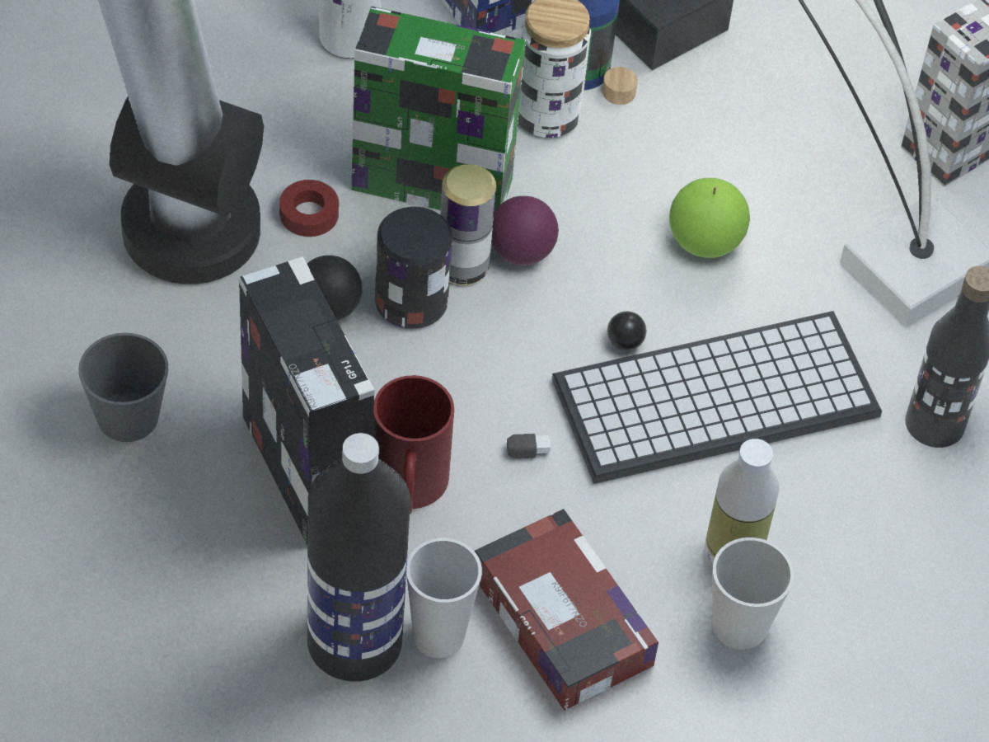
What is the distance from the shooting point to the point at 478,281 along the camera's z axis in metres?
2.79

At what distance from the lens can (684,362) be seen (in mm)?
2729

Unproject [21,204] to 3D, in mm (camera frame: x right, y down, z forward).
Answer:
(-486, -171, 2822)

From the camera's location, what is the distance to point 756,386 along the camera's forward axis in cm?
271.6

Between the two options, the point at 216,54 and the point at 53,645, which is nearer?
the point at 53,645

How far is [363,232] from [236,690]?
0.55 m

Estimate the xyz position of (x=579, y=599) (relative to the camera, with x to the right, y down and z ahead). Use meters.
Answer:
(0.078, 0.210, 2.526)

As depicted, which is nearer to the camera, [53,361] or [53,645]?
[53,645]

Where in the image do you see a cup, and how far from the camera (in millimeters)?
[442, 594], 2532 millimeters

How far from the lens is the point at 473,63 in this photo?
105.67 inches

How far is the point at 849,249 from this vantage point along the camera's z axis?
2.81m

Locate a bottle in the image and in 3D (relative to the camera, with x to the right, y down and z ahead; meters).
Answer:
[952,367], at (0.433, -0.004, 2.602)

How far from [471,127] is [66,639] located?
0.65 meters

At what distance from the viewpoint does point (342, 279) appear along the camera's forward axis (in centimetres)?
270.9

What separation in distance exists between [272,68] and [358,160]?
0.20m

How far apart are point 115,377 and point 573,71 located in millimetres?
573

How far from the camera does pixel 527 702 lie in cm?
251.0

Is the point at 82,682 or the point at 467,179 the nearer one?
the point at 82,682

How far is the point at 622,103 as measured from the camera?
2.95 metres
